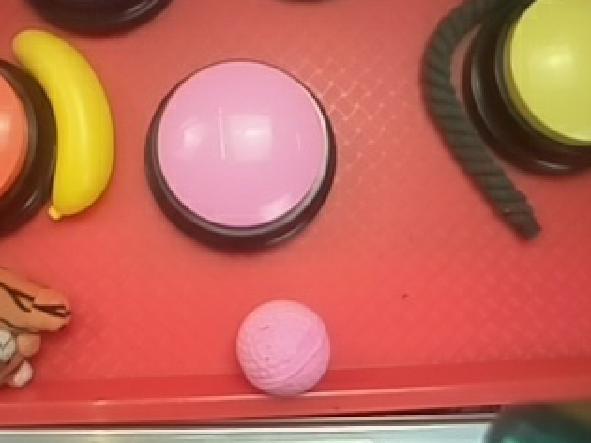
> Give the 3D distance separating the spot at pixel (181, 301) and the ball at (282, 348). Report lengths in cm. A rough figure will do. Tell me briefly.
Looks like 6 centimetres.
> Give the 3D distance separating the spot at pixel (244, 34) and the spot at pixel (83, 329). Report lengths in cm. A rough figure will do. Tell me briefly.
Looks like 16 centimetres.
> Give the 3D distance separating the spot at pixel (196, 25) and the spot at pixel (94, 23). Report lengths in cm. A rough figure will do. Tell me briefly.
Looks like 5 centimetres.
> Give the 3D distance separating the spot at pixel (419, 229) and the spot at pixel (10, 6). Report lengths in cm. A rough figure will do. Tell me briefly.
Looks like 22 centimetres.
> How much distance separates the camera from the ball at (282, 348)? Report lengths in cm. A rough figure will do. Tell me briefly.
Estimated at 25 centimetres.
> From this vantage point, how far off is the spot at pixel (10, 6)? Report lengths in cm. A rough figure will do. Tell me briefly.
29 centimetres from the camera.
